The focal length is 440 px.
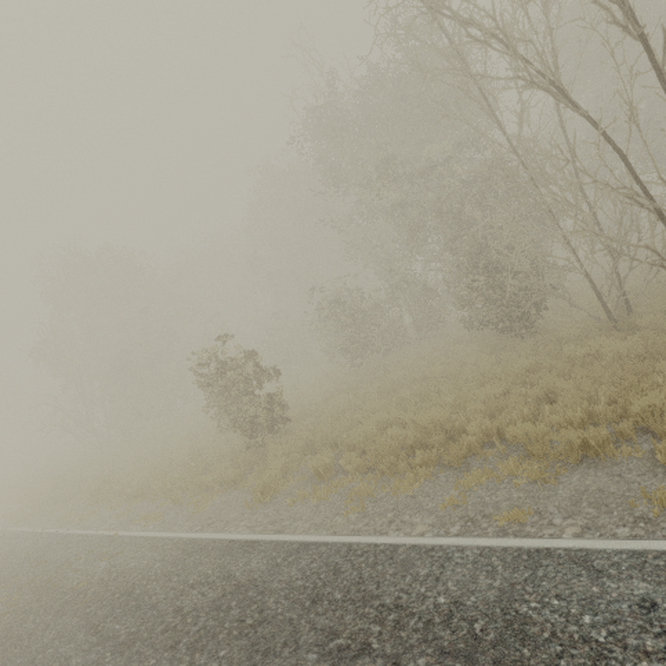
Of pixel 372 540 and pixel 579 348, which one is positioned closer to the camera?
pixel 372 540

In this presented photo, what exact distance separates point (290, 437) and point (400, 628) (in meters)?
8.73

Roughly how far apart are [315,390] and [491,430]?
11.4 meters

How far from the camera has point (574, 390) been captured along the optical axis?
28.5 feet

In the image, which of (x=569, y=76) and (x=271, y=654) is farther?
(x=569, y=76)

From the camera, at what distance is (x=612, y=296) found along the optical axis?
14877 millimetres

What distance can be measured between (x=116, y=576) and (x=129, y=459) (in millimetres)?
13783

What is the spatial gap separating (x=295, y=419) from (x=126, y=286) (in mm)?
24541

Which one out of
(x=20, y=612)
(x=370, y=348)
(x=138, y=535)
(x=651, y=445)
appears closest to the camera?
(x=651, y=445)

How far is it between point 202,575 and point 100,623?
147cm

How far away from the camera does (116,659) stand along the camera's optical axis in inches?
224

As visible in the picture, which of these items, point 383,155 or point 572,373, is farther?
point 383,155

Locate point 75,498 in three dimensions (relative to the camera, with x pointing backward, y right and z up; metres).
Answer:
(-17.88, -9.94, -6.31)

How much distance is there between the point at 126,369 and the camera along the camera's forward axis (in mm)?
28128

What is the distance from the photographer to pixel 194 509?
11012 millimetres

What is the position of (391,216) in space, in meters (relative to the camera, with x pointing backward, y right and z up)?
(-19.16, 2.62, 5.21)

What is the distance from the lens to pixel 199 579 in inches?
275

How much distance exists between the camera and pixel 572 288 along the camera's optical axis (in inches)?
780

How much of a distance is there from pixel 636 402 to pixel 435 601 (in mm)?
4235

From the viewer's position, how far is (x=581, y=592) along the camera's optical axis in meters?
4.01

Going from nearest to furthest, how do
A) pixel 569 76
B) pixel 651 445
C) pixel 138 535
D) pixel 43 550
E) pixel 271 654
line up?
pixel 271 654
pixel 651 445
pixel 138 535
pixel 43 550
pixel 569 76

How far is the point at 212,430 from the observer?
20.1m
